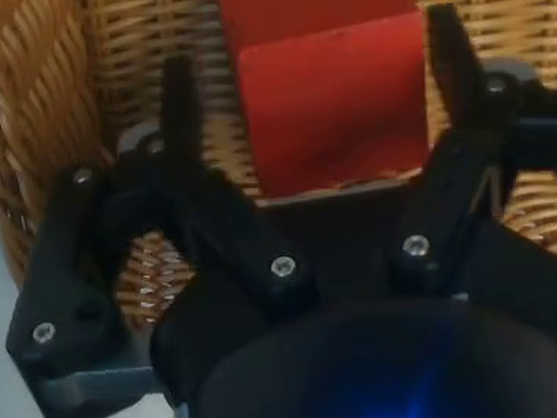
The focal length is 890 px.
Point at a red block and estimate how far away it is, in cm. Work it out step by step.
Pixel: (326, 31)
Opposite edges: (241, 91), (424, 50)
Size in pixels = √((424 - 241)² + (91 - 50)²) = 188 px
True size ≈ 4.7 cm
Depth = focal length × true size / size in pixels = 890 × 4.7 / 188 = 22.2 cm
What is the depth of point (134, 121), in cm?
29.6
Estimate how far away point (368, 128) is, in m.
0.239
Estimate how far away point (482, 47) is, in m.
0.293
